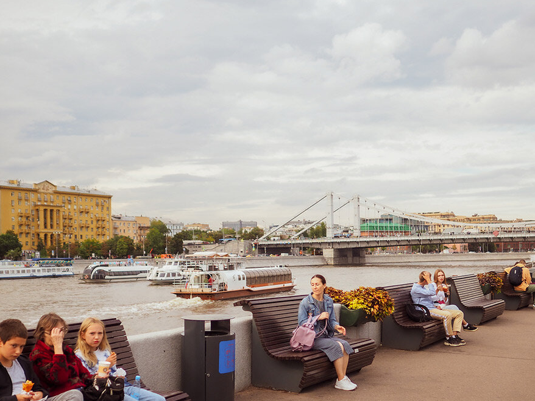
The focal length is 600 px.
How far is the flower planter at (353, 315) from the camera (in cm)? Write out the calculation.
Edges: (338, 320), (368, 320)
True size ≈ 35.1 cm
Size in pixels = 368 − 338 = 30 px
Distance from the camera = focal length × true size ÷ size in pixels = 600 × 35.1 ÷ 30 = 702.0 cm
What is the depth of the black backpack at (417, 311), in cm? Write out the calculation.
Edges: (406, 312), (433, 318)
True size ≈ 36.5 cm
Size in pixels = √((433 − 406)² + (318 − 312)²) = 28 px
Distance from the camera = focal length × true size ÷ size in pixels = 600 × 36.5 ÷ 28 = 782.1 cm
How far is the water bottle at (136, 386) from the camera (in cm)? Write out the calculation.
Edges: (139, 375), (135, 398)
True size ≈ 15.3 cm
Size in pixels = √((139 − 135)² + (398 − 375)²) = 23 px
Distance from the camera = focal length × true size ÷ size in pixels = 600 × 15.3 ÷ 23 = 399.1 cm
